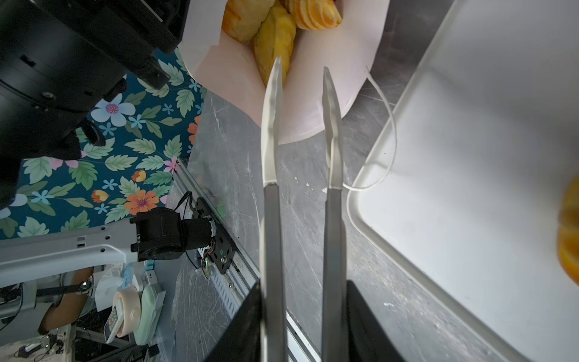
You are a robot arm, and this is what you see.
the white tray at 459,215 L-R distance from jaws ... right by 6 in
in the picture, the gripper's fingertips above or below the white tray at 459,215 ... below
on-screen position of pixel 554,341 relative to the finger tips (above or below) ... below
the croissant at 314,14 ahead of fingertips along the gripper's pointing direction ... 11 in
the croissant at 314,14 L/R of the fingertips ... right
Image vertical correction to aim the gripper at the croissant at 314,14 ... up
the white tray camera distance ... 8 in
